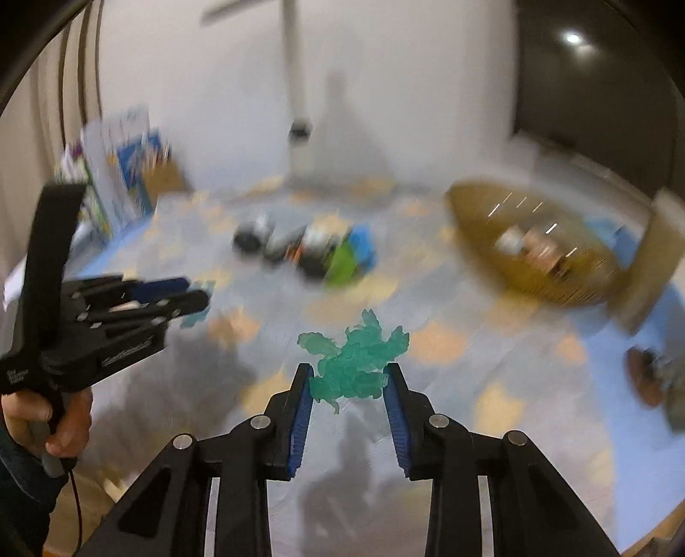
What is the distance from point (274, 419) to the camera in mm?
80

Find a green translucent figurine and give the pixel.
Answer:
(355, 360)

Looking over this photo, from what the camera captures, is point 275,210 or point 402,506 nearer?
point 402,506

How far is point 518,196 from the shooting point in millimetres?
338

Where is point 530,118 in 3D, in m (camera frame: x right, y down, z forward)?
(0.269, -0.266, 0.241)

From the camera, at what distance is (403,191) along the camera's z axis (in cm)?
42.8

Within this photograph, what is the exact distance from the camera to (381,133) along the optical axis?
0.409 m

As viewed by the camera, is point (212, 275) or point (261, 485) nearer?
point (261, 485)

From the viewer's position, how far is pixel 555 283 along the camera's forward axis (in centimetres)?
18.7

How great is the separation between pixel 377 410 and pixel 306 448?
58mm

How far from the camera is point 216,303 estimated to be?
26.6 centimetres

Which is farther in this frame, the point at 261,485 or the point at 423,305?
the point at 423,305

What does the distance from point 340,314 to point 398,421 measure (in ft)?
0.550

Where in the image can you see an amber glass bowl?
(540,253)

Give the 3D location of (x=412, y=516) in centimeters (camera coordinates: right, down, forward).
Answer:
(4.2, 13.3, 12.0)

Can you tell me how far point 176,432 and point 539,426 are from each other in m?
0.287

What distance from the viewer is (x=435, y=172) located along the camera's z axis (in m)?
0.437

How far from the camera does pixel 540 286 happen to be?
0.202m

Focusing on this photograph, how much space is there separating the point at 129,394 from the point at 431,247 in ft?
1.274
